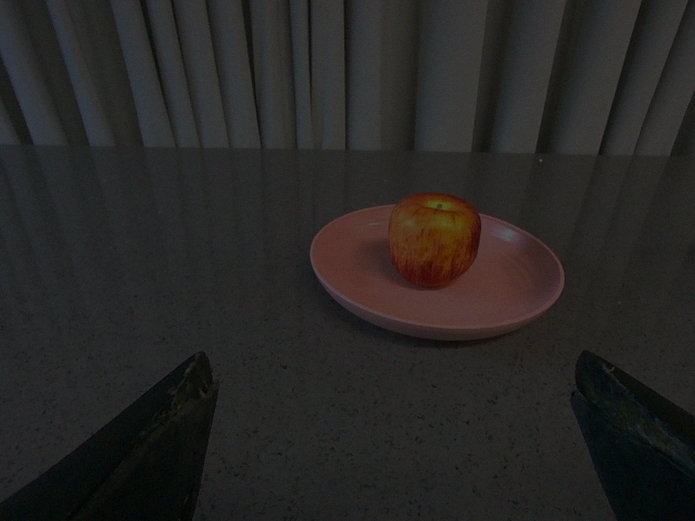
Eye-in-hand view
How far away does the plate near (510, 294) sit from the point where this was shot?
Roughly 33.0 cm from the viewpoint.
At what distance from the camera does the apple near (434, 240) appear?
About 30.1 cm.
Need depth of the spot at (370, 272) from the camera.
Around 35.7 cm.
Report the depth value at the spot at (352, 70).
Around 65.6 cm.
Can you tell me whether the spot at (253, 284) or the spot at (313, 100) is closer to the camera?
It looks like the spot at (253, 284) is nearer.
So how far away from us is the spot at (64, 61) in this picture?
Depth: 65.4 cm.
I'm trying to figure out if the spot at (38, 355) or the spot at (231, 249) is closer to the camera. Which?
the spot at (38, 355)
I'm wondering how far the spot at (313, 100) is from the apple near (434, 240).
Roughly 46.1 cm.
